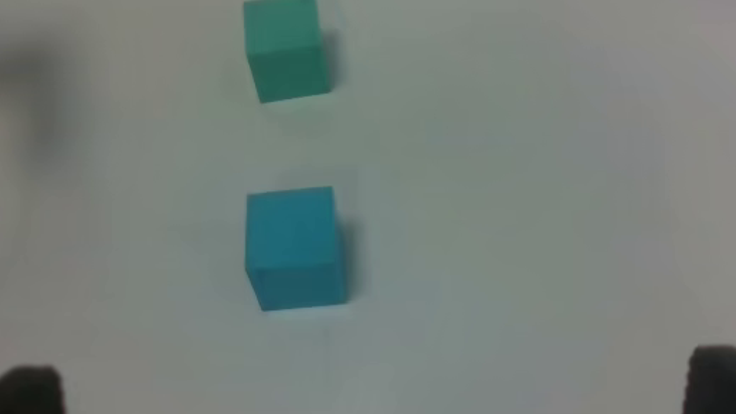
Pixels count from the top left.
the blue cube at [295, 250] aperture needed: 42 mm
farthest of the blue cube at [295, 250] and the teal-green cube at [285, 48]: The teal-green cube
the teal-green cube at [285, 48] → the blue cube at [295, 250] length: 132 mm
